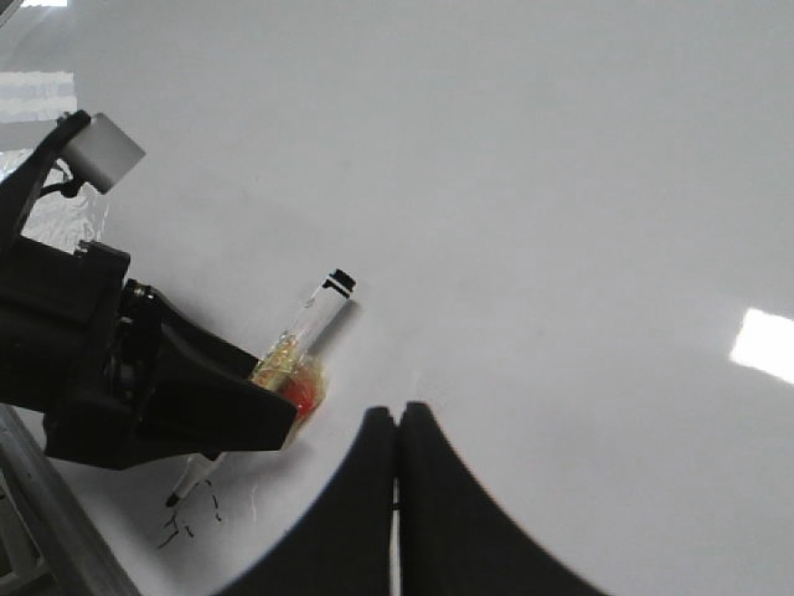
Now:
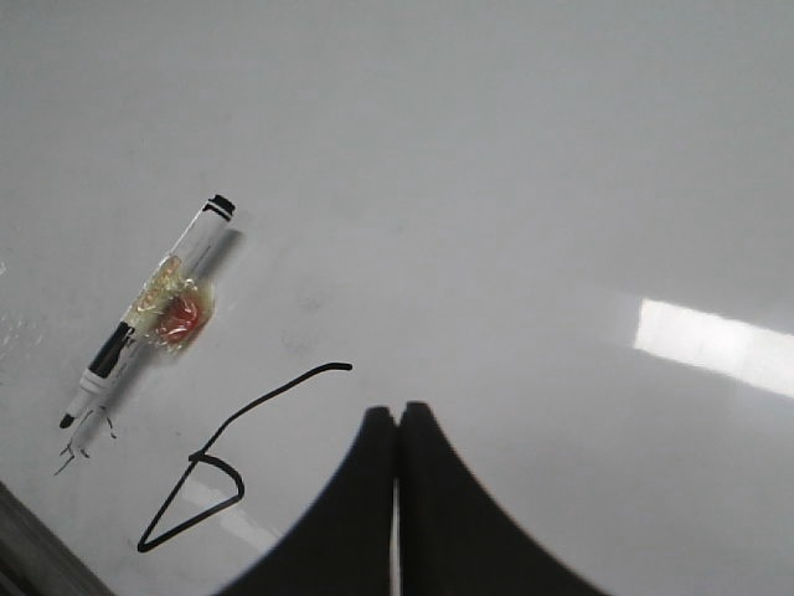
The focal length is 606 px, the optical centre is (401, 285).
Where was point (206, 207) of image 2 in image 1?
[326, 284]
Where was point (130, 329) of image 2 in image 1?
hidden
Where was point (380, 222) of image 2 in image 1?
[516, 324]
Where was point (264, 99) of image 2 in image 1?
[390, 154]
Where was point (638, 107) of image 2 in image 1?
out of view
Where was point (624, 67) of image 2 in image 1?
out of view
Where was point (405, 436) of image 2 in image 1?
on the gripper
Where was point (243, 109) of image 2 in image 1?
[367, 163]
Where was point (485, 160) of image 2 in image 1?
[648, 267]
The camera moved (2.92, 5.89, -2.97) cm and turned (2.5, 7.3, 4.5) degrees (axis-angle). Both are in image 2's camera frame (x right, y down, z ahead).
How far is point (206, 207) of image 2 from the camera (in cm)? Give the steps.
Match in image 1: (326, 284)
Lens distortion: small
Corrected for the turn = (326, 284) rotated by (-2.5, -7.3, -4.5) degrees = (247, 320)
Shift in y = 320 − 207 = 113 px
Pixels from centre = 320 − 285 = 35 px
Depth = (focal length × move down − pixels from centre × move ahead) / shift = (606 × 5.89 − 35 × (-2.97)) / 113 = (3569.34 − (-103.95)) / 113 = 3673.29 / 113 = 32.5 cm
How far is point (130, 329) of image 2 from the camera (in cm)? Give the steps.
Match in image 1: hidden, so can't triangulate
Depth by eye ≈ 31.6 cm
